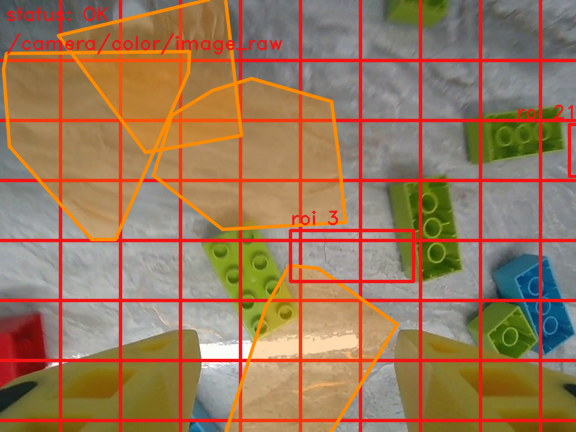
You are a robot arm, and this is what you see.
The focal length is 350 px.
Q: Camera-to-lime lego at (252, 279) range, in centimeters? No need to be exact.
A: 20
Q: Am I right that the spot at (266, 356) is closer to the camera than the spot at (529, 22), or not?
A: yes
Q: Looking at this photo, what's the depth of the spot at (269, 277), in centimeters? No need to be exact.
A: 20
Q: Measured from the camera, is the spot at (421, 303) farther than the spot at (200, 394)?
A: yes
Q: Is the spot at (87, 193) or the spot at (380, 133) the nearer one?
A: spot at (87, 193)
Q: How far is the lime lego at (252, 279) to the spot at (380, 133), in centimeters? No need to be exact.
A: 13
